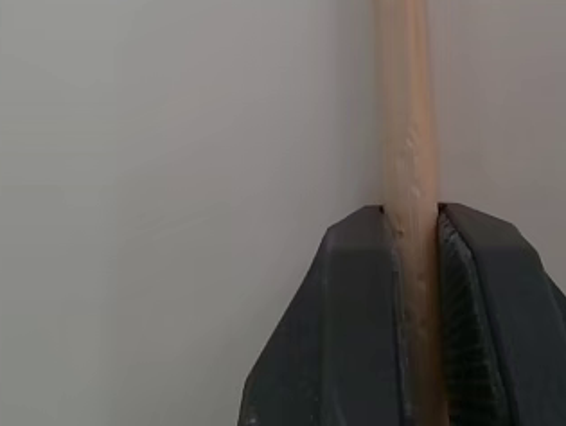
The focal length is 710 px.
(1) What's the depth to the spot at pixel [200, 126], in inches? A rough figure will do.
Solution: 4 inches
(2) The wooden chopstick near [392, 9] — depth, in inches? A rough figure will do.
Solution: 4 inches
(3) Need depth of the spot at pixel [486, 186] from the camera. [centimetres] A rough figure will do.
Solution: 10 centimetres
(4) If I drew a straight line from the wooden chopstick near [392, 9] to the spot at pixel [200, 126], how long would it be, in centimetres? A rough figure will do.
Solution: 3 centimetres
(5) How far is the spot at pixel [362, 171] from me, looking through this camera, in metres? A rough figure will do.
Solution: 0.10 metres
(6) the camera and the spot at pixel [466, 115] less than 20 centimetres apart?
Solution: yes
